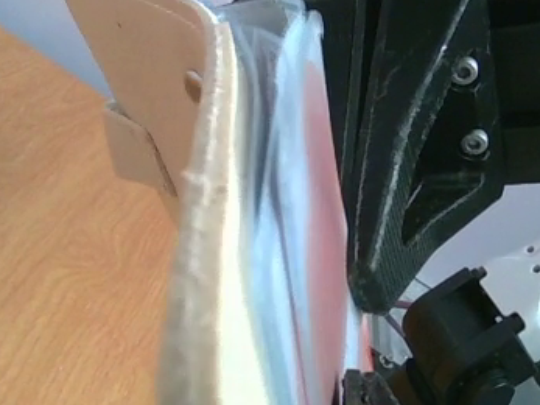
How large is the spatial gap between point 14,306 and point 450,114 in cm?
32.3

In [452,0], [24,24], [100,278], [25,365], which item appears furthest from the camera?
[24,24]

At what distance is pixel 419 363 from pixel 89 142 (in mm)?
358

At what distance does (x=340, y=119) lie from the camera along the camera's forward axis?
0.428 ft

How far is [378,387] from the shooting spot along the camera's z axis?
0.088m

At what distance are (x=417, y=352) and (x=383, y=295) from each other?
33.6 cm

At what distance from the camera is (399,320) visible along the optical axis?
24.47 inches

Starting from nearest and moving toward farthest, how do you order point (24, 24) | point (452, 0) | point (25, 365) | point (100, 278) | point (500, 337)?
point (452, 0), point (25, 365), point (500, 337), point (100, 278), point (24, 24)

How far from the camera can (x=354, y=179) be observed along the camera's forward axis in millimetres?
120

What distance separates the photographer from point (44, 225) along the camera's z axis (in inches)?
17.98

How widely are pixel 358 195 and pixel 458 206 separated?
0.039 m

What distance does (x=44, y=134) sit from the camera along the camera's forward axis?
0.548 meters

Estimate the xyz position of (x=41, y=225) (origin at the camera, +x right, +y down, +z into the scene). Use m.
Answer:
(-0.166, 0.016, 0.455)

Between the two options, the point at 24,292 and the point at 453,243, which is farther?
the point at 453,243

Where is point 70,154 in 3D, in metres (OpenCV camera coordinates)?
(-0.175, -0.042, 0.548)

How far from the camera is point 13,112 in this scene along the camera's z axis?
0.545m

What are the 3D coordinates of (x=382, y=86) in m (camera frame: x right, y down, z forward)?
(0.024, -0.025, 0.128)

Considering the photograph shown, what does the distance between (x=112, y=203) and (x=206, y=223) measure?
478mm

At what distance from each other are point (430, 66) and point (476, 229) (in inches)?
25.33

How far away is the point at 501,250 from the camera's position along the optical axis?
733 millimetres

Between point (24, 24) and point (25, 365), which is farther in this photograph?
point (24, 24)

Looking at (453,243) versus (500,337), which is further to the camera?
(453,243)

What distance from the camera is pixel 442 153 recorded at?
5.89 inches
